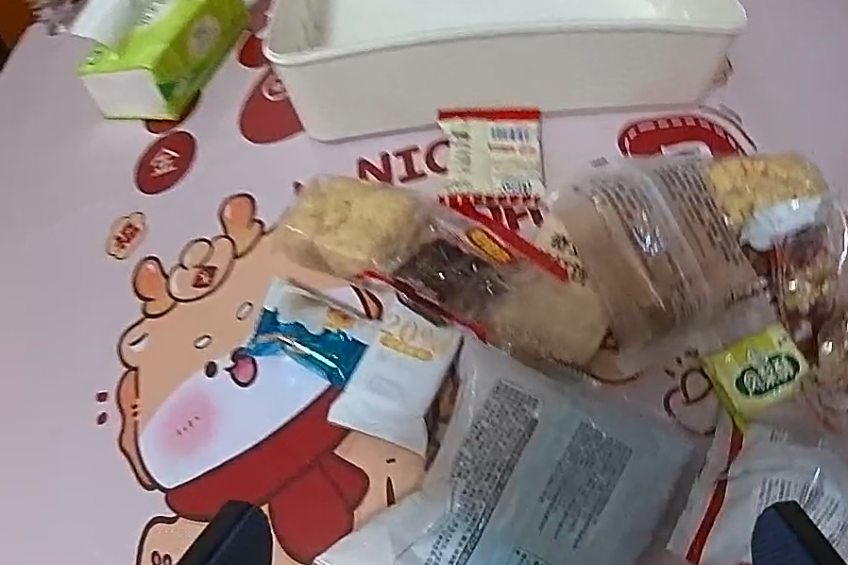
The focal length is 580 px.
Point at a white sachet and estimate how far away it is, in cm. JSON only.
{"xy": [398, 384], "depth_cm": 29.4}
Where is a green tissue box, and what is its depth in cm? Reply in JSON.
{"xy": [171, 43], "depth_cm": 35.3}
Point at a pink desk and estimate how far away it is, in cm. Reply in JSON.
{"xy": [39, 459], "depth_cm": 28.6}
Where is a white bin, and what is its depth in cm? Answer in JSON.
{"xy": [511, 72], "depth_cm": 34.5}
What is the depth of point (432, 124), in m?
0.381
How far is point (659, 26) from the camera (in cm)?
31.8
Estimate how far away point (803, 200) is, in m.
0.320
